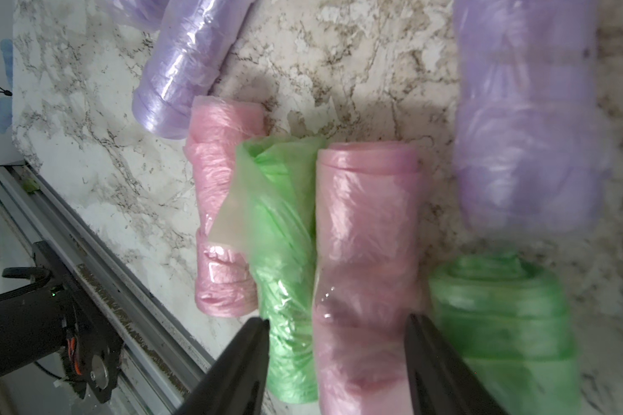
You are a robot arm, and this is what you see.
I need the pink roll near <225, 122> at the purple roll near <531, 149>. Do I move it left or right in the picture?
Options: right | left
right
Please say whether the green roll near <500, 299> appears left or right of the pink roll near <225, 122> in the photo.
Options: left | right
right
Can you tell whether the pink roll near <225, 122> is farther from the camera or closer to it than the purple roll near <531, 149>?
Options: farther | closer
farther
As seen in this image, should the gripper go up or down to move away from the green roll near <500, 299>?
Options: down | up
down
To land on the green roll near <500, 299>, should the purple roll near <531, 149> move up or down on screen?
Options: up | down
down
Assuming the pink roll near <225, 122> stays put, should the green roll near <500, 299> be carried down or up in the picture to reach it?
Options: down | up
up
